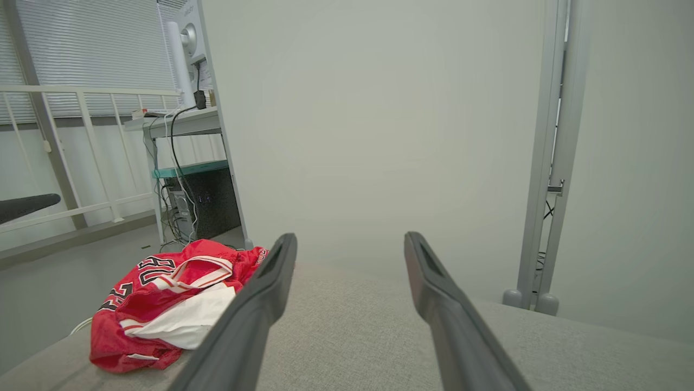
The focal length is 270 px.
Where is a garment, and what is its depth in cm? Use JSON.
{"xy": [158, 304], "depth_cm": 31.3}
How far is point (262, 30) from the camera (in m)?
0.767
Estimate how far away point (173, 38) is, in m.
1.070
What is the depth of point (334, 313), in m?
0.373
